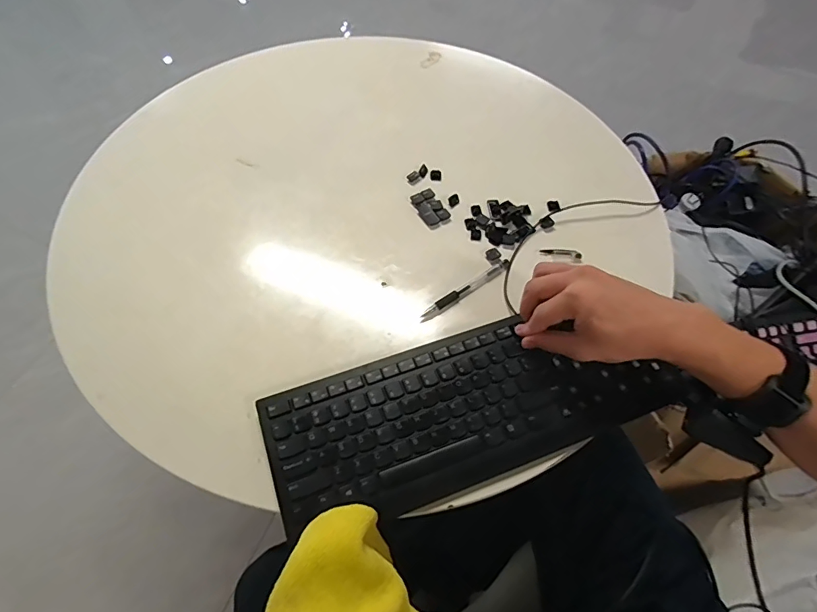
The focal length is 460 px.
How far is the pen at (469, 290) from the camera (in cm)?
53.4
